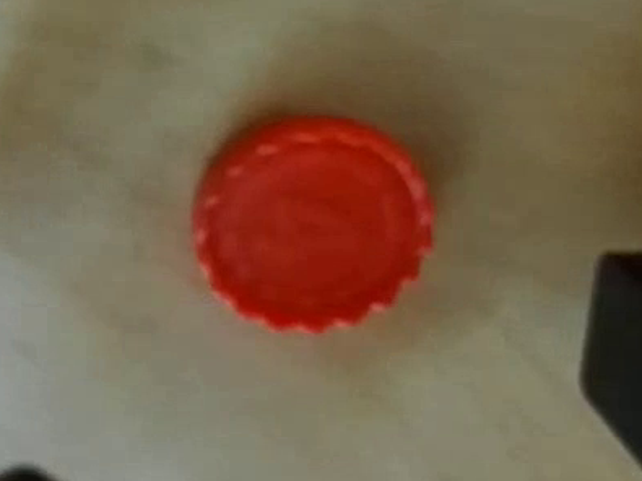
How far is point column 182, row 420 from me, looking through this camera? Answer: 18.2 centimetres.
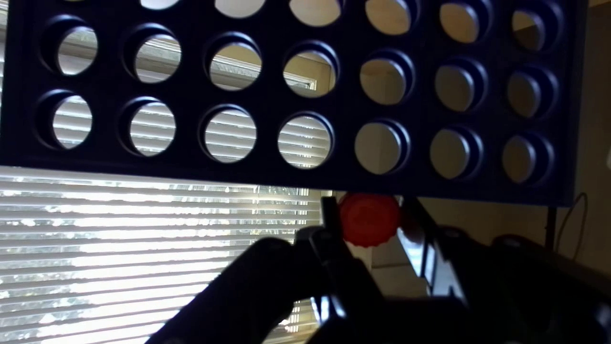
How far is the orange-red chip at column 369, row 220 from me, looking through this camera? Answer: 15.4 centimetres.
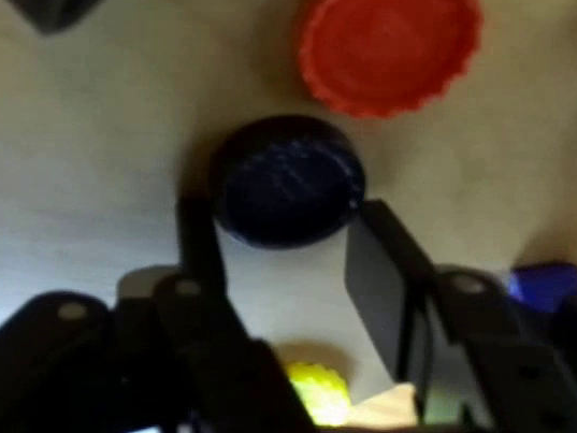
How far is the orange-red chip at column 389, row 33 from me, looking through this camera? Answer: 14.2 centimetres.
